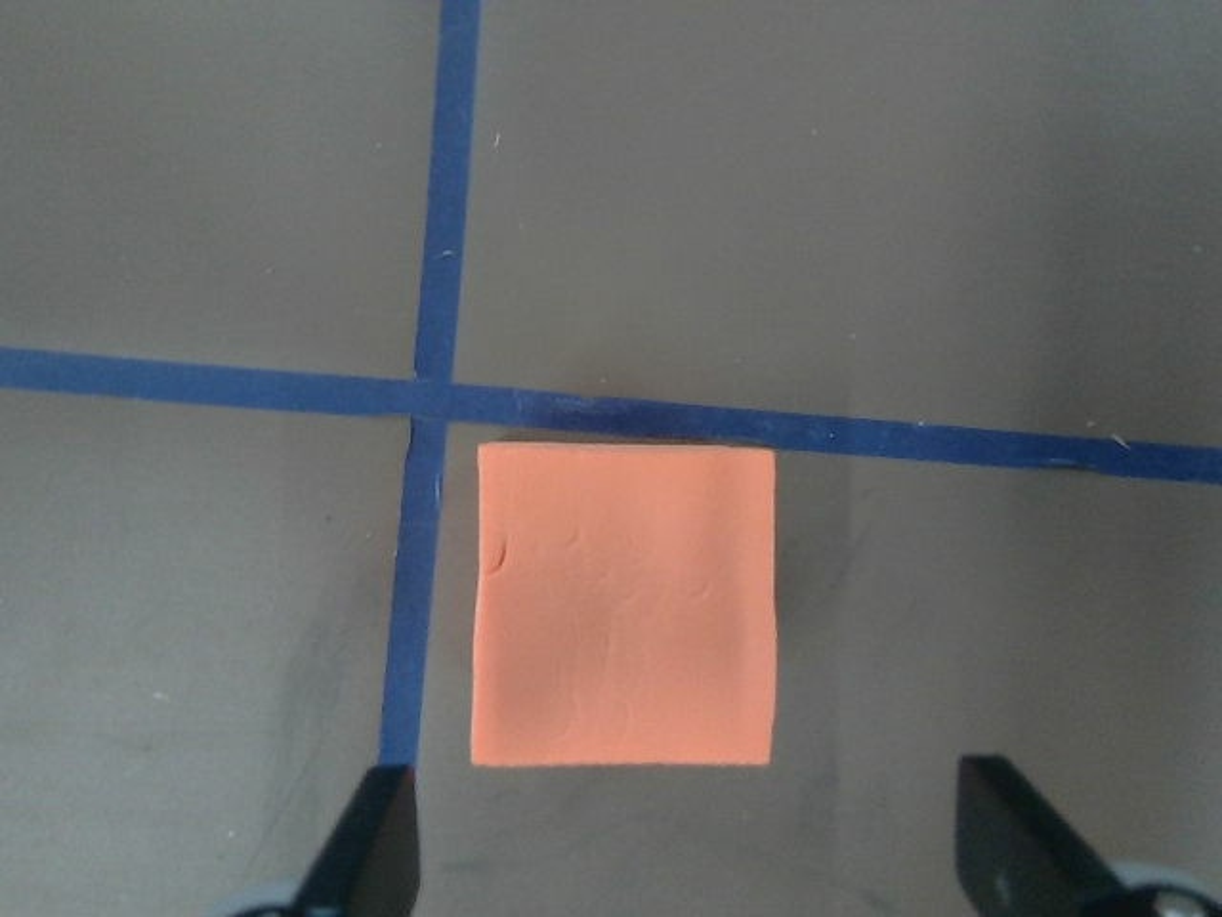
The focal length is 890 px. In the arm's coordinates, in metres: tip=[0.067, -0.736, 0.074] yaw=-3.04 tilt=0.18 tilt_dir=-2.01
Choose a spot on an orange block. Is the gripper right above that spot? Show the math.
Orange block: pixel (625, 604)
Where the gripper would land: (673, 766)
Offset right in the picture ~ -0.009 m
Offset up in the picture ~ 0.031 m
Picture right, in the arm's axes = (cos(yaw), sin(yaw)) = (cos(-3.04), sin(-3.04)) = (-0.995, -0.101)
Picture up, in the arm's axes = (-sin(yaw), cos(yaw)) = (0.101, -0.995)
Move = offset right * picture right + offset up * picture up = -0.009 * (-0.995, -0.101) + 0.031 * (0.101, -0.995) = (0.012, -0.030) m
Goal = tip + move = (0.067, -0.736) + (0.012, -0.030) = (0.079, -0.766) m
Length of the move = sqrt(0.012**2 + (-0.030)**2) = 0.032 m
Lined up (within 0.02 m)? 0.032 >= 0.02, so no
